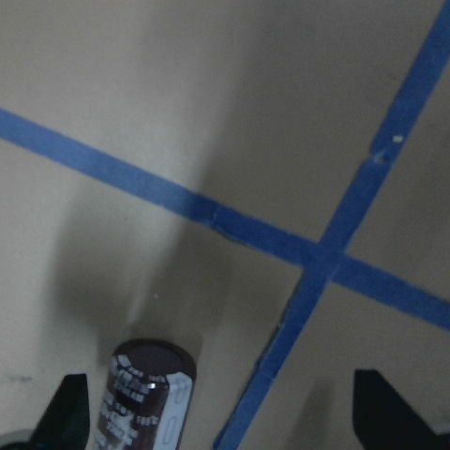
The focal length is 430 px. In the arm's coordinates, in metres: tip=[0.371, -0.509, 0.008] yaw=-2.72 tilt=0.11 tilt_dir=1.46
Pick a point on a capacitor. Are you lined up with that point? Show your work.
Capacitor: pixel (150, 382)
Spot straight below the gripper: (216, 366)
Offset right in the image ≈ -0.022 m
Offset up in the image ≈ 0.009 m, ignoring height (the point only appears below the landing spot because of the viewpoint)
Image right, in the arm's axes = (cos(yaw), sin(yaw)) = (cos(-2.72), sin(-2.72)) = (-0.912, -0.409)
Image up, in the arm's axes = (-sin(yaw), cos(yaw)) = (0.409, -0.912)
Move = offset right × image right + offset up × image up = -0.022 × (-0.912, -0.409) + 0.009 × (0.409, -0.912) = (0.024, 0.001) m
Goal = tip + move = (0.371, -0.509) + (0.024, 0.001) = (0.395, -0.508) m
Distance to move = √(0.024² + 0.001²) = 0.024 m
Lined up (within 0.02 m)? 0.024 ≥ 0.02, so no
